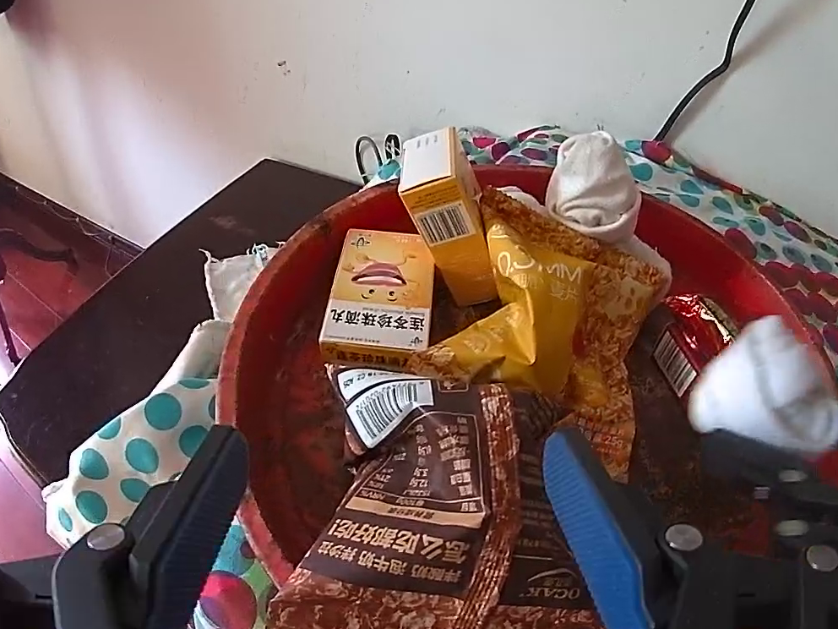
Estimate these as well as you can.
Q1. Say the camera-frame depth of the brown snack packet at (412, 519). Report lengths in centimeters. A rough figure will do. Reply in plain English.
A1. The distance between the lens and the brown snack packet at (412, 519) is 15 centimeters.

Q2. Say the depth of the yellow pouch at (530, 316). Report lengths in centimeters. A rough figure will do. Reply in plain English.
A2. The distance between the lens and the yellow pouch at (530, 316) is 22 centimeters.

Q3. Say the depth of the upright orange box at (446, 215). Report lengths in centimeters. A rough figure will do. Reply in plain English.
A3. The distance between the lens and the upright orange box at (446, 215) is 26 centimeters.

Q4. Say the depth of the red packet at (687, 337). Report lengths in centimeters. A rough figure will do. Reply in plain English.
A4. The distance between the lens and the red packet at (687, 337) is 25 centimeters.

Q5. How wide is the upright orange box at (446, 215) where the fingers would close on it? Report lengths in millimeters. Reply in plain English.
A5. Measured across, the upright orange box at (446, 215) comes to 33 millimeters.

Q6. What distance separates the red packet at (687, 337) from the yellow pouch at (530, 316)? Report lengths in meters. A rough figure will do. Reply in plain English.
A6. The real-world distance between the red packet at (687, 337) and the yellow pouch at (530, 316) is approximately 0.10 meters.

